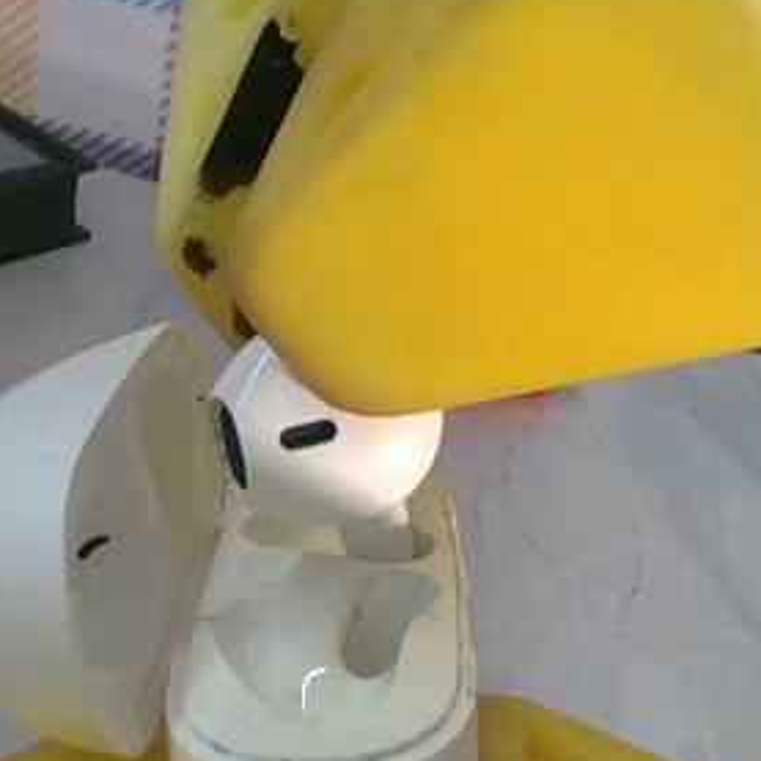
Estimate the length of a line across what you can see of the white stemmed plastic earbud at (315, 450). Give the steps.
Physical span ≈ 1.6 cm
Endpoints: (215, 410), (411, 490)
Span in pixels = √((411 − 215)² + (490 − 410)²) = 212 px
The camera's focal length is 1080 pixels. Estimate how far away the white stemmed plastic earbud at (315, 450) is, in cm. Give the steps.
Depth = focal length × physical span ÷ span in pixels = 1080 × 1.6 ÷ 212 = 8.2 cm
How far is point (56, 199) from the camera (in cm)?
54.0
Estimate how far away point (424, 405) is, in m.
0.069
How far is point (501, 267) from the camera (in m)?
0.062
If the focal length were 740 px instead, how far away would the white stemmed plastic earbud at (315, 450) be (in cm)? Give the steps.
Depth = focal length × physical span ÷ span in pixels = 740 × 1.6 ÷ 212 = 5.6 cm
